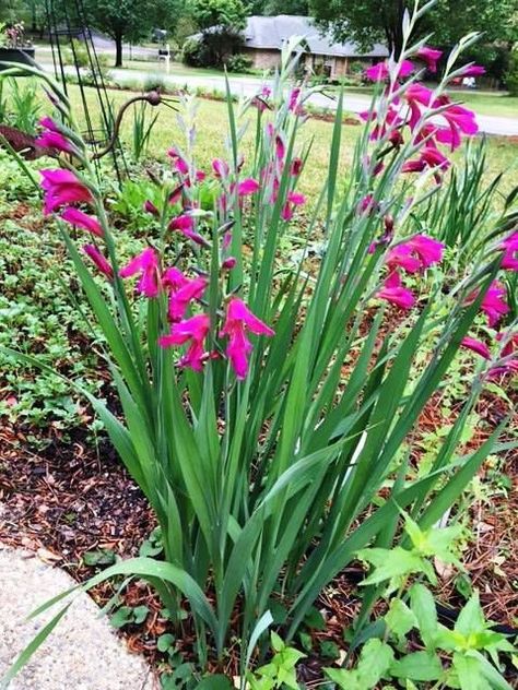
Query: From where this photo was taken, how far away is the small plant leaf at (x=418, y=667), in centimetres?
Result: 62.5
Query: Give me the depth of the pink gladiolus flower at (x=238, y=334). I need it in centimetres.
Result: 61.7
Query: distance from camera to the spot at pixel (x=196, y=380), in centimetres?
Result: 64.0
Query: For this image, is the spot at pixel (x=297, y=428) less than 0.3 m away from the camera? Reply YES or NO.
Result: NO
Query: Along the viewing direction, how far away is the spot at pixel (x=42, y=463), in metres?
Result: 0.673
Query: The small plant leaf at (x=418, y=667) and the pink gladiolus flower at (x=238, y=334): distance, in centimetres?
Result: 24.8
